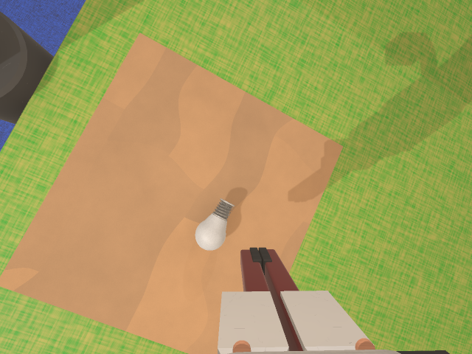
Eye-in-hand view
The move that takes the tool tip to the bulb, in its own frame, is 3.6 cm to the left, 1.2 cm up and 4.1 cm forward.
Along where the gripper points, the separation between its tips and the spot at (54, 196) is 4.8 cm.
The approach-axis offset between the TCP and the spot at (220, 215) is 4.8 cm.
Distance from the fingertips to the spot at (234, 9): 25.9 cm.
Measured against the claw, the spot at (220, 215) lies left.
Relative to my fingers, the spot at (54, 196) is on my left.
